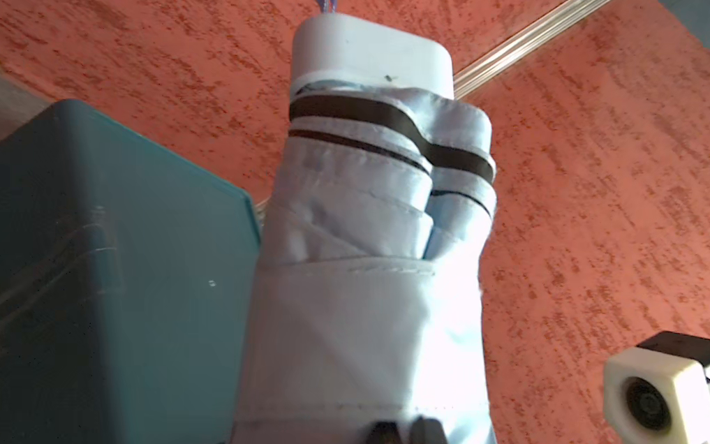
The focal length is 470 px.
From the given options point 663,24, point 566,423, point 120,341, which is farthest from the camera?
point 663,24

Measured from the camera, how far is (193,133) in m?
0.82

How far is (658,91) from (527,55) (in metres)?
0.26

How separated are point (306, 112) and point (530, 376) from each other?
31.22 inches

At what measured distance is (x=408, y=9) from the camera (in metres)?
0.76

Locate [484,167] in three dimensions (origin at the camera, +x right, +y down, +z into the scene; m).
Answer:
(0.032, -0.013, 0.111)

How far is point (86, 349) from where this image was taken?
230 millimetres

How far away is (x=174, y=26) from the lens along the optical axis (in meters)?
0.64

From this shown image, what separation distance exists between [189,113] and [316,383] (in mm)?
756

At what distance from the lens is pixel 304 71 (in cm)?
11.3

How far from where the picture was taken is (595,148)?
2.728 ft

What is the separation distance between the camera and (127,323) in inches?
9.67

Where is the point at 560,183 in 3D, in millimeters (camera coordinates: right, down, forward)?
(387, -67, 842)

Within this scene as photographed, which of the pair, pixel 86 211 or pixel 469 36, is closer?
pixel 86 211

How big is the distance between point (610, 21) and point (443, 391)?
1.02 metres

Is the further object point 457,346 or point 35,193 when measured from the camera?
point 35,193

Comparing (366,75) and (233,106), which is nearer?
(366,75)

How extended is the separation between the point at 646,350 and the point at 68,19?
0.67m

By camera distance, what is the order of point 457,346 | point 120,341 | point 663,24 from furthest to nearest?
point 663,24 > point 120,341 > point 457,346

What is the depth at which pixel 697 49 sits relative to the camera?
0.80 meters

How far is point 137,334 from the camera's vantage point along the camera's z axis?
0.25m

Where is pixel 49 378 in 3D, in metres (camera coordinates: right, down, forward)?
(-0.134, 0.064, 0.233)

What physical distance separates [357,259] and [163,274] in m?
0.22
